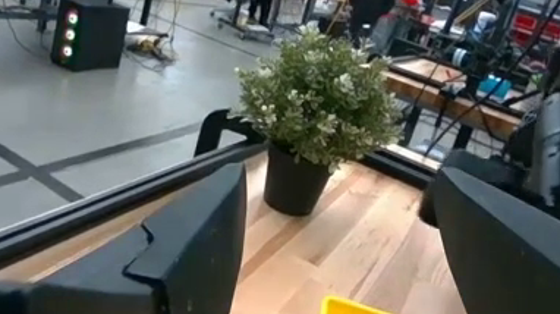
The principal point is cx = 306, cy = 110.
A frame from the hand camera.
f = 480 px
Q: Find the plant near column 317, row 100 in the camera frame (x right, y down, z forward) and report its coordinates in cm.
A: 1.3, -1.0, 50.3
